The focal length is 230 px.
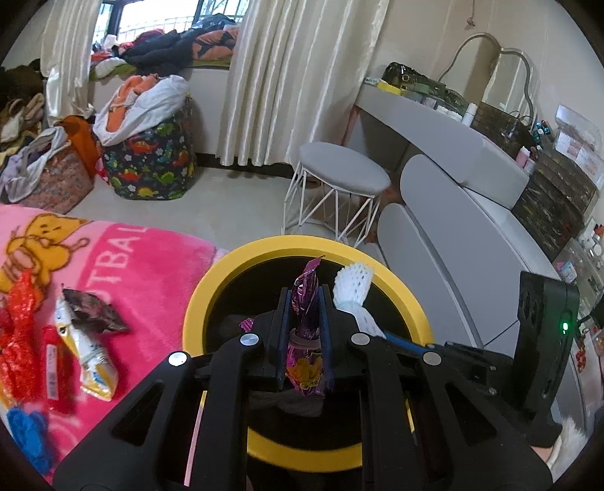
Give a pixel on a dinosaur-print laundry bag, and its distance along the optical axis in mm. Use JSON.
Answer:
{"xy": [151, 166], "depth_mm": 866}

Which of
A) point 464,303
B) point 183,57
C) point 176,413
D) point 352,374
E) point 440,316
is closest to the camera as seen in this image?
point 176,413

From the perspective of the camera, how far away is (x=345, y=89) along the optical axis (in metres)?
1.002

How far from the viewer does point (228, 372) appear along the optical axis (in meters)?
0.061

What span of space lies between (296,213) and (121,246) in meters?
0.976

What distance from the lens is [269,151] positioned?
1.233 m

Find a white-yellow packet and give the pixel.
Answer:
[91, 359]

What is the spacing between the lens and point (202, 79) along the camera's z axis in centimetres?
97.8

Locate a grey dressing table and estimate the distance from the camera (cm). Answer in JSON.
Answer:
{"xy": [453, 144], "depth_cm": 47.7}

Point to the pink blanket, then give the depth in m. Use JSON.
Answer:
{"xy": [144, 264], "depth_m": 0.234}

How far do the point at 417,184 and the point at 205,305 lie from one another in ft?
2.184

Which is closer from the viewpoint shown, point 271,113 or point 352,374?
point 352,374

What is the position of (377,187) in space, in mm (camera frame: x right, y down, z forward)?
(244, -170, 715)

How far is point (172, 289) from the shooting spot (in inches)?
9.03

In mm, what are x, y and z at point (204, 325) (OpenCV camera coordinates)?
(-89, 77, 188)

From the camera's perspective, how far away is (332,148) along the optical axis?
33.85 inches

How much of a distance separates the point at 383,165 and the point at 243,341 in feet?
4.934

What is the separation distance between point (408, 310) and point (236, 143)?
1190 millimetres

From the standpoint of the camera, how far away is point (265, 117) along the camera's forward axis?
107.5cm

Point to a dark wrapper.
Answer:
(93, 312)

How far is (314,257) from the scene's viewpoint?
30.4cm

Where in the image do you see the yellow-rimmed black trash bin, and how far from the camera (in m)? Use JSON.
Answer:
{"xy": [211, 287], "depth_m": 0.215}

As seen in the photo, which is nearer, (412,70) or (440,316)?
(440,316)
